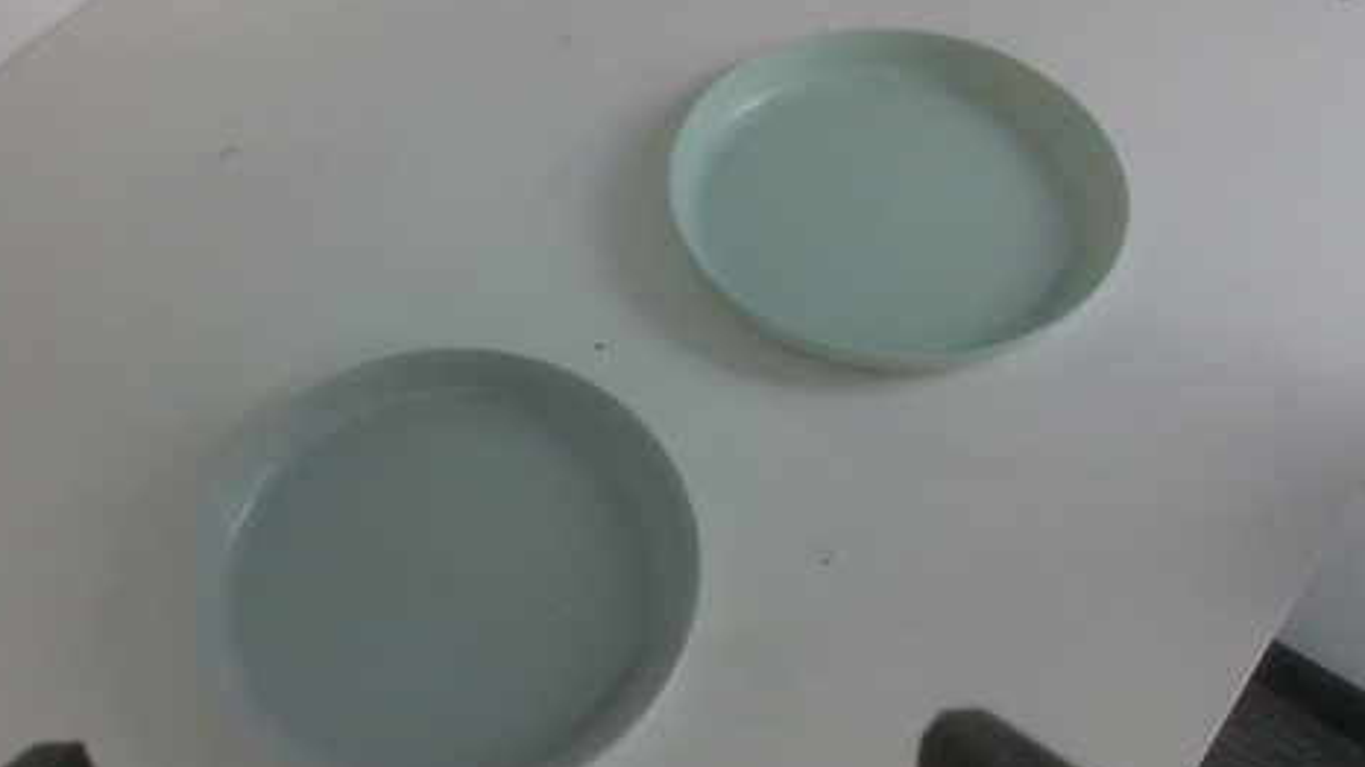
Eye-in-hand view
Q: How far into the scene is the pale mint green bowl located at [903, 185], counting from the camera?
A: Looks like 59.5 centimeters.
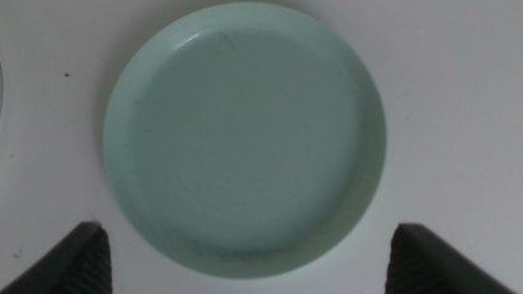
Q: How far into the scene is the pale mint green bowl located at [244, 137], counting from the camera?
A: Looks like 39.6 centimeters.
